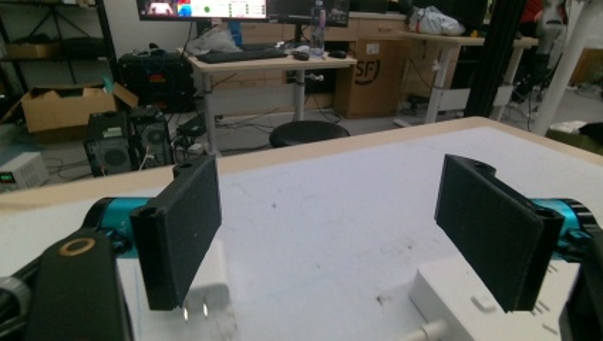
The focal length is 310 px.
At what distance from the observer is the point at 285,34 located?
230.8 centimetres

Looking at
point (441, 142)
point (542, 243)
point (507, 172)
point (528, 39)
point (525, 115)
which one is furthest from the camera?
point (525, 115)

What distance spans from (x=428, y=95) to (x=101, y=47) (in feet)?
9.48

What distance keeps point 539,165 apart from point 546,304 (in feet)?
1.15

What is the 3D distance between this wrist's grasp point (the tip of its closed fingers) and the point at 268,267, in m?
0.18

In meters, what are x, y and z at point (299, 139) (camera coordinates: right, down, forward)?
(-0.009, -0.111, 1.121)

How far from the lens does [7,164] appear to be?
1.45 metres

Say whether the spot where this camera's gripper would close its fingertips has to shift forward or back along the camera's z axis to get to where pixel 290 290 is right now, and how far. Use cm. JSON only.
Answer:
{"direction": "forward", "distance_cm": 13.5}

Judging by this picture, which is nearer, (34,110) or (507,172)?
(507,172)

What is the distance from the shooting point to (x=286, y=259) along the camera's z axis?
0.915ft

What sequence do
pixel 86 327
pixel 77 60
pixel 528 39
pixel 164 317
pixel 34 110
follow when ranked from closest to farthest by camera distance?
pixel 86 327 < pixel 164 317 < pixel 34 110 < pixel 528 39 < pixel 77 60

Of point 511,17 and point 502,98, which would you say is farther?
point 502,98

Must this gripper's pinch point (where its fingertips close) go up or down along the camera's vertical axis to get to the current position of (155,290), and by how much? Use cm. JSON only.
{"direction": "down", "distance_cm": 1.9}

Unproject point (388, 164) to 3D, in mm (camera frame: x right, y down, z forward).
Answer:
(129, -10, 458)

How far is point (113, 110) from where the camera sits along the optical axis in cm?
203.7

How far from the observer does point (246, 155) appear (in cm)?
48.1

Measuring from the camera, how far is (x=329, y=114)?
9.052ft

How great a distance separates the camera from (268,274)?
262mm

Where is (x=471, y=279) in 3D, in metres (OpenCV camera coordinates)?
(0.126, 0.081, 0.228)

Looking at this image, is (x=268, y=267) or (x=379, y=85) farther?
(x=379, y=85)

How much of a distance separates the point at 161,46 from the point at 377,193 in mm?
2809

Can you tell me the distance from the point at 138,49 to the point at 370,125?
204.9 cm

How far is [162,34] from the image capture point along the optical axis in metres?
2.59

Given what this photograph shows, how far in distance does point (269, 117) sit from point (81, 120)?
4.374ft

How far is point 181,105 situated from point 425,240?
8.743 feet

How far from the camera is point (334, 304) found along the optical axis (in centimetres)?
23.9

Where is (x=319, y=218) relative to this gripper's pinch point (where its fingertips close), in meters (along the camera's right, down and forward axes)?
(0.009, 0.044, 0.223)
